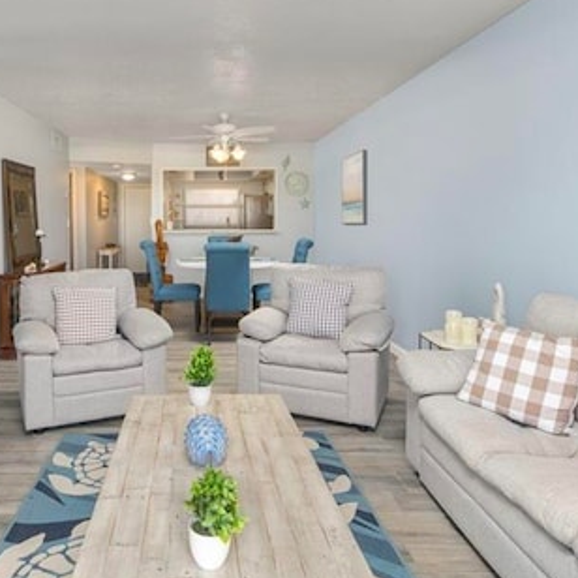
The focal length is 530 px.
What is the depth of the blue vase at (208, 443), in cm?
188.8
